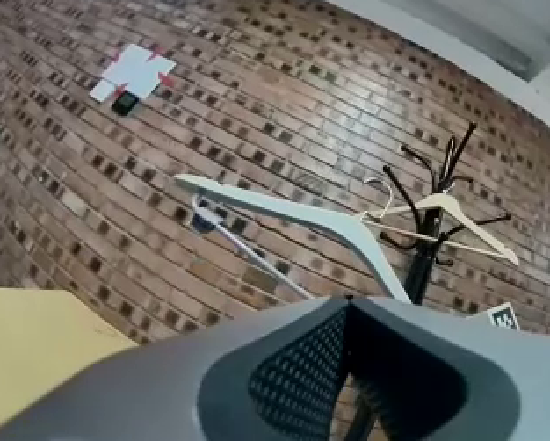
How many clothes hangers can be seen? Two
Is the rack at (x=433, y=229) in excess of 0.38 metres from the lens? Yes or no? yes
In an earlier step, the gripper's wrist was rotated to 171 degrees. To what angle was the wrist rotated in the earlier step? 171 degrees
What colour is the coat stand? Black
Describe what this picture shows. A gripper is in the foreground near clothes hangers and a coat stand, with a brick wall behind them.
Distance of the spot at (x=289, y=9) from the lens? 1.087 metres
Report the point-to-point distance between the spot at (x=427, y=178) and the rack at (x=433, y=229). 0.390 metres
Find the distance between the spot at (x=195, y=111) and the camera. 0.981 metres
